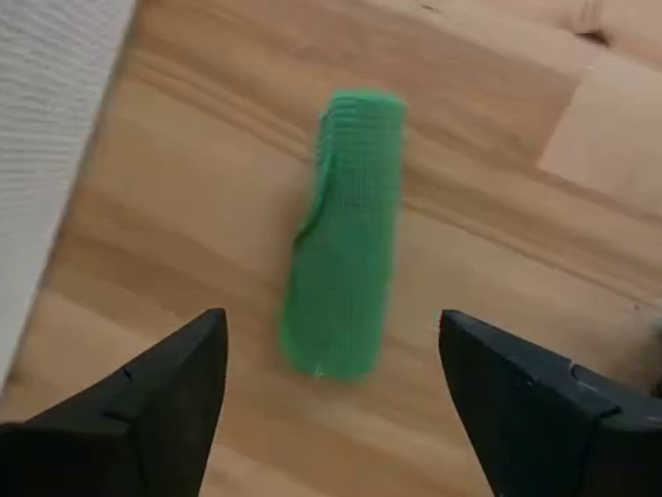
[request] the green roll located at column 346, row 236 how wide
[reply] around 34 millimetres
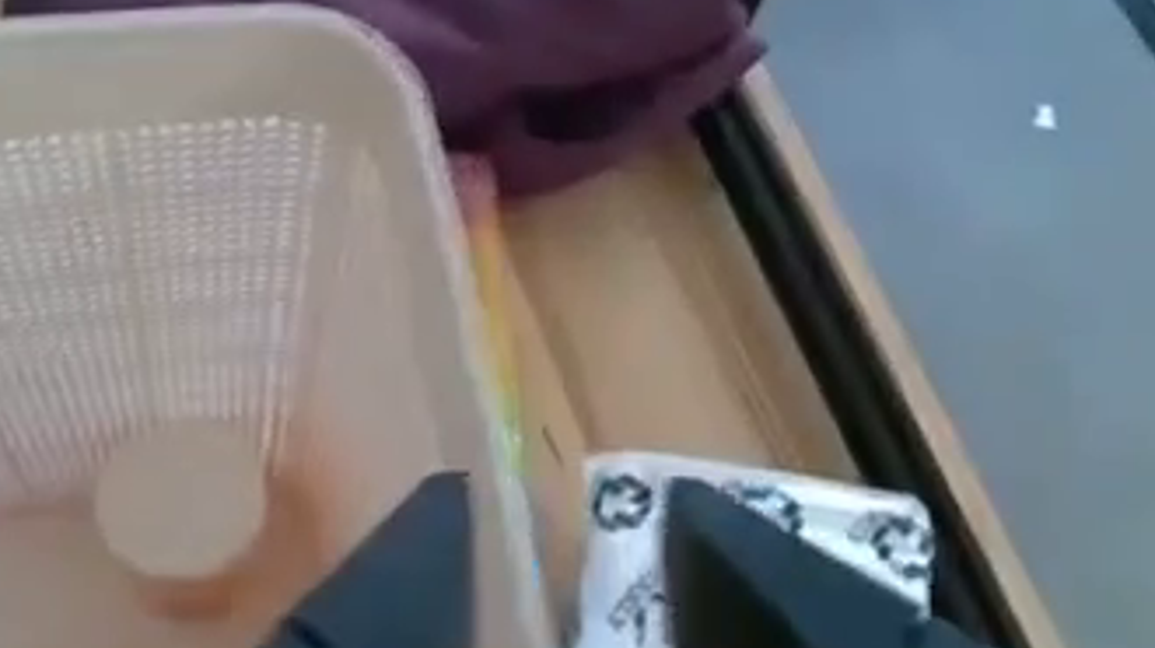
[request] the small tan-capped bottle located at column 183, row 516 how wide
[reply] around 44 millimetres
